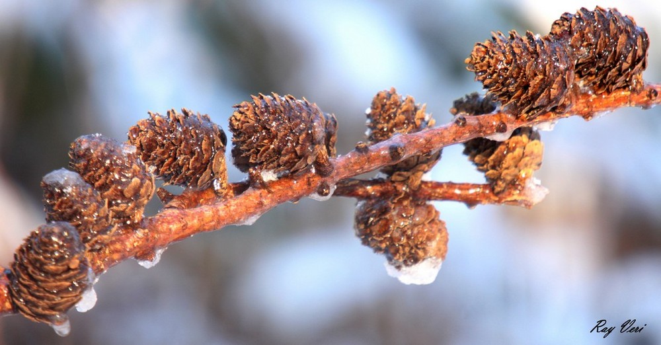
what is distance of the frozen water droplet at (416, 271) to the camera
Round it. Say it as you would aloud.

eighteen centimetres

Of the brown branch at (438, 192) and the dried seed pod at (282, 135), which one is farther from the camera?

the brown branch

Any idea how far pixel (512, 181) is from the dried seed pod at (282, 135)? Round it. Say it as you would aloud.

five centimetres

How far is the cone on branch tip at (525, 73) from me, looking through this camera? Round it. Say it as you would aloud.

sixteen centimetres

